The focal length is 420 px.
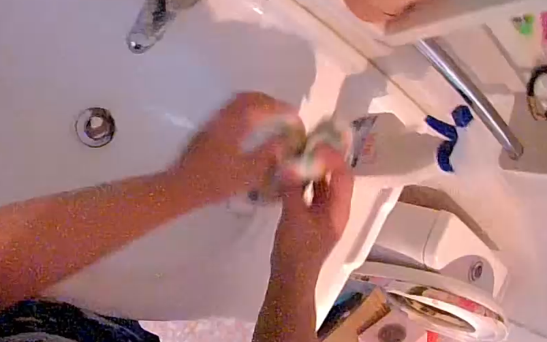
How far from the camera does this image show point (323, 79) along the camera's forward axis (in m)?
0.572

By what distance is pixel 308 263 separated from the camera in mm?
389

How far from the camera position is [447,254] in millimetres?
859

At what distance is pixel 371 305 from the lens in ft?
3.067

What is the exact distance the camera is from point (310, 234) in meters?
0.384

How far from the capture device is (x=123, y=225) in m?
0.330

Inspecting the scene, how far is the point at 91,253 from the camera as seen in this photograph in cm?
31.0
